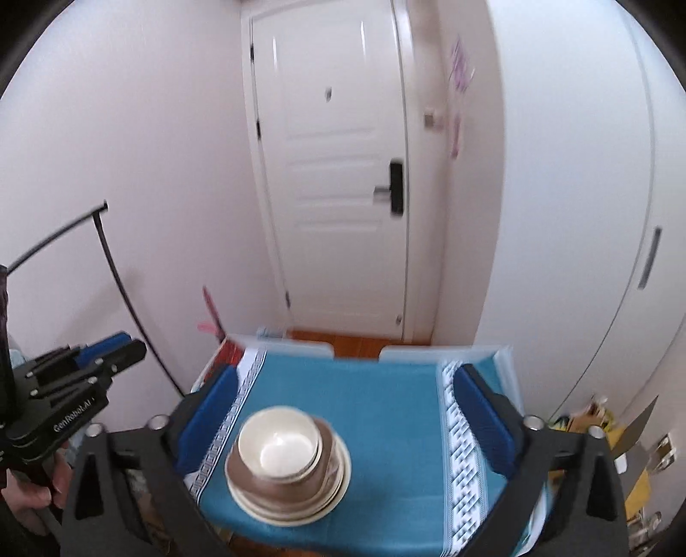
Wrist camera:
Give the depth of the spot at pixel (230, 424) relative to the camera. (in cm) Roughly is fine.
Approx. 48 cm

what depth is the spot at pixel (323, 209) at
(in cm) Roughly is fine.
Approx. 152 cm

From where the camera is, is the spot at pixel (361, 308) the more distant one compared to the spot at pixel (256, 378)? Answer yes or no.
Yes

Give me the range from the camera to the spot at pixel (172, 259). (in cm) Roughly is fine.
Approx. 89 cm

